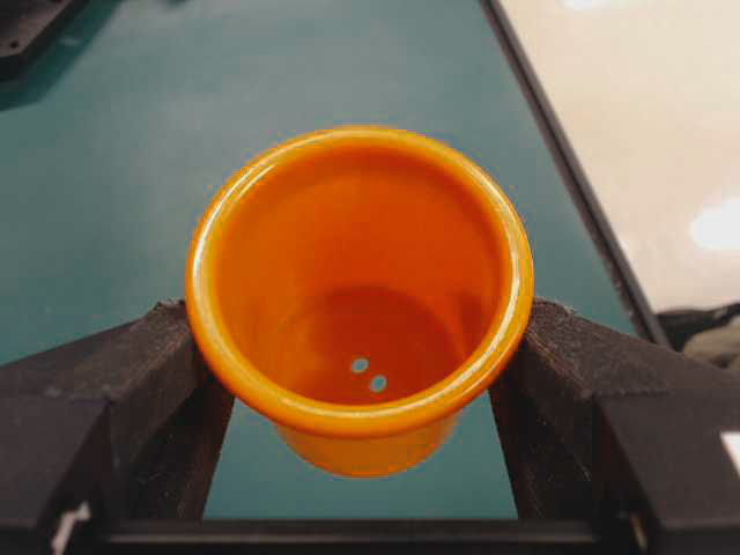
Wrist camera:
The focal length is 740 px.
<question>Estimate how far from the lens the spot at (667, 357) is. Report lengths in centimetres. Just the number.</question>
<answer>9.4</answer>
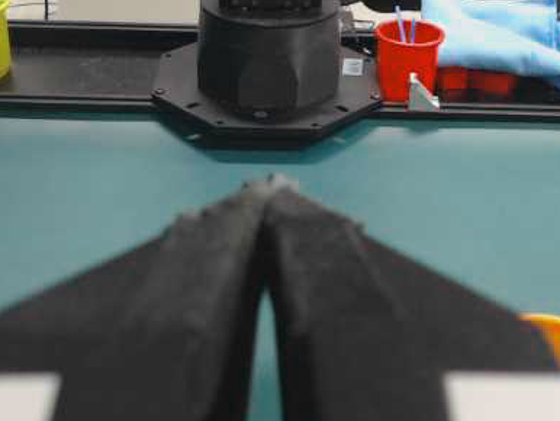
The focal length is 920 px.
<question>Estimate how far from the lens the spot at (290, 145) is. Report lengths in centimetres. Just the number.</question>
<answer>77.3</answer>
